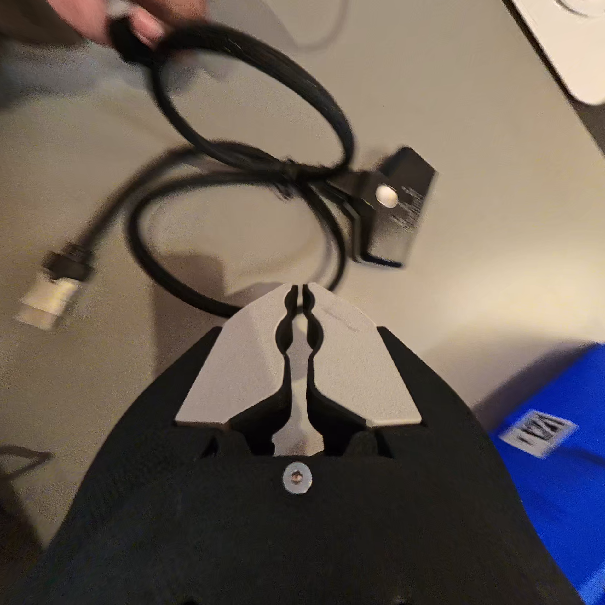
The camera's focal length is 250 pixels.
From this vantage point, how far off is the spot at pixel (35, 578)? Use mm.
about 41 mm
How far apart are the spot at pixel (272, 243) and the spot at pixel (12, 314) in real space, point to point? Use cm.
about 18.2 cm
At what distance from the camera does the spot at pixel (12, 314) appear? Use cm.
about 17.0 cm
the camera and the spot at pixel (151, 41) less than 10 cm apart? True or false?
false
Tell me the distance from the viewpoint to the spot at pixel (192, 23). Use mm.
about 107 mm
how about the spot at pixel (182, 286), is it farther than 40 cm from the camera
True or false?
false
